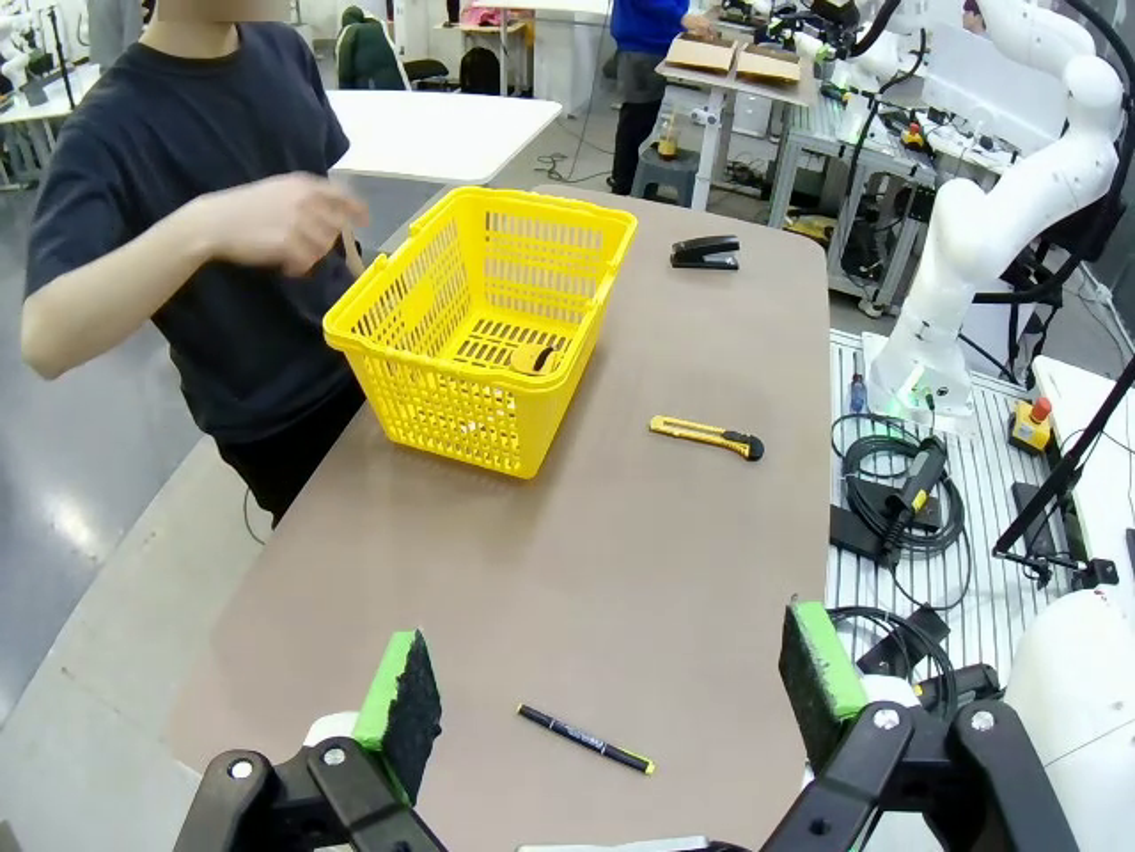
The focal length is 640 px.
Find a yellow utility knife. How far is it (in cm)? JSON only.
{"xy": [738, 442], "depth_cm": 77.1}
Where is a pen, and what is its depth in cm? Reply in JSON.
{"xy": [580, 737], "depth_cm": 52.7}
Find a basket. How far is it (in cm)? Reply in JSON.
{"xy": [502, 270], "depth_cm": 87.6}
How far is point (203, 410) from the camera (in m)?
0.834
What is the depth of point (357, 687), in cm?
55.3
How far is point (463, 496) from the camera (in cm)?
71.2
